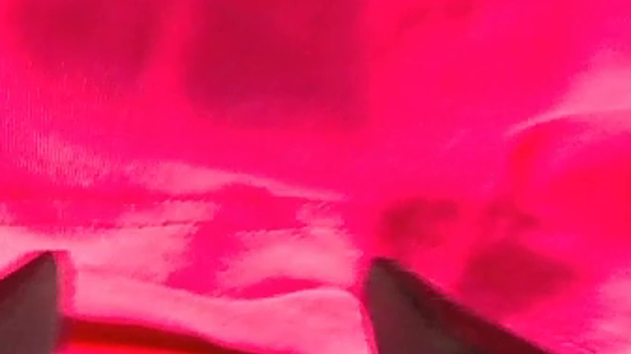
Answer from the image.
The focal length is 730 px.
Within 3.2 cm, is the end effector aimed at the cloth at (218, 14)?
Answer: no
